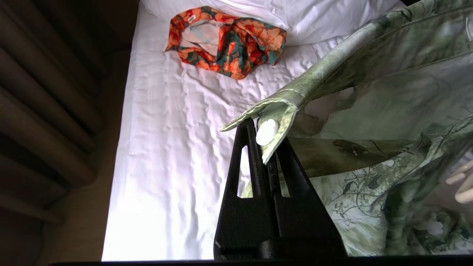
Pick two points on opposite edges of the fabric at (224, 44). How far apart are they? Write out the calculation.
Physical span ≈ 20.0 cm
Opposite edges: (217, 72), (232, 16)
Span in pixels = sqrt((232 - 217)^2 + (72 - 16)^2) = 58 px
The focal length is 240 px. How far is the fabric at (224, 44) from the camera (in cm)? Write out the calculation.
Depth = focal length * physical span / span in pixels = 240 * 20.0 / 58 = 82.8 cm
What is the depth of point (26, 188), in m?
1.075
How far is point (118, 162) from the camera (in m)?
0.688
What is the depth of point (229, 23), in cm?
80.6
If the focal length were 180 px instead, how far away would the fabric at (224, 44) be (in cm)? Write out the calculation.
Depth = focal length * physical span / span in pixels = 180 * 20.0 / 58 = 62.1 cm
